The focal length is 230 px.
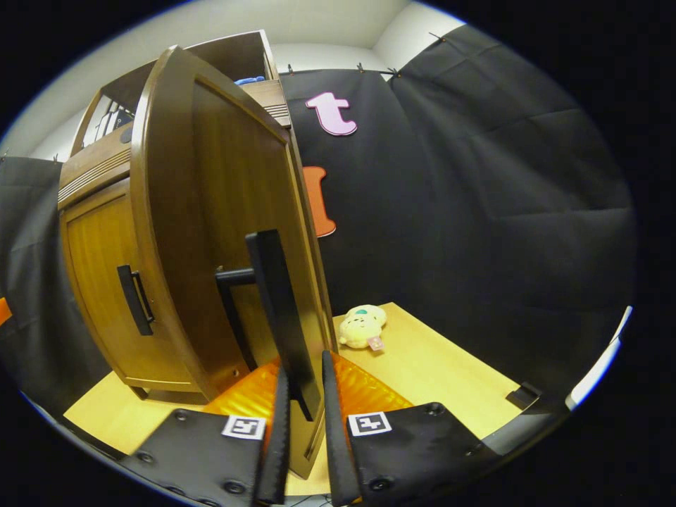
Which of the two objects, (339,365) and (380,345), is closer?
(339,365)

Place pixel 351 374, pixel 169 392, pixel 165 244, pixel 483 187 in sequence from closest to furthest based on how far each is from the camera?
1. pixel 165 244
2. pixel 351 374
3. pixel 169 392
4. pixel 483 187

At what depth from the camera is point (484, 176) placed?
0.712 meters

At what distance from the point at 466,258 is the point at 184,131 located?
39.93 inches

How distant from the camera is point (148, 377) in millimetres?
304

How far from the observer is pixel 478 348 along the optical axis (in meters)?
0.817

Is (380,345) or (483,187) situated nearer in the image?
(380,345)

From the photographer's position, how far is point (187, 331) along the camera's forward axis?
0.304 ft

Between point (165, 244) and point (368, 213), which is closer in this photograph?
point (165, 244)

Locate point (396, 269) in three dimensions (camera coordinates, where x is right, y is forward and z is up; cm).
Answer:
(25.4, 95.7, -7.6)

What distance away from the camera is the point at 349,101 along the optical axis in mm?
831

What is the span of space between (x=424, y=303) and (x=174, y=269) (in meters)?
1.074

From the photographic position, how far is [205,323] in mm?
108

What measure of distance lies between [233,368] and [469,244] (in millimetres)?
971

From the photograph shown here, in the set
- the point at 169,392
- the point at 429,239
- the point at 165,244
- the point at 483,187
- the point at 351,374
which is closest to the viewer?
the point at 165,244

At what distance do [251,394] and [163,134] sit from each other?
161mm

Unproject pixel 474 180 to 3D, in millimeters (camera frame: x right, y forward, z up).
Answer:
(573, 755, 331)

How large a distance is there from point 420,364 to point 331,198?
725 mm

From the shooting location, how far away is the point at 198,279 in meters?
0.108

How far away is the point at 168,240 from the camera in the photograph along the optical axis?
8.8cm

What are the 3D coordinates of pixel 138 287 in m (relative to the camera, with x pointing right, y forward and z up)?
(-0.348, 0.278, -0.068)

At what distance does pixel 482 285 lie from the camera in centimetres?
81.1

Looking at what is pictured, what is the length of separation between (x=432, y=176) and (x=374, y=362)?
2.910 ft
